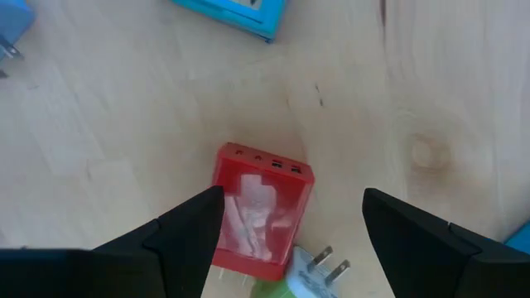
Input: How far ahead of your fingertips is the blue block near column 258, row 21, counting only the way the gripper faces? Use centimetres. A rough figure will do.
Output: 1
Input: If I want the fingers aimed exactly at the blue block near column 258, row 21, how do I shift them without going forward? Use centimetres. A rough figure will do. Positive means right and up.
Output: (-1, 7)
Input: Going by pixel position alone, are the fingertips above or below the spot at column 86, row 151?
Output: below
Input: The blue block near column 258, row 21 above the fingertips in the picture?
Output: yes
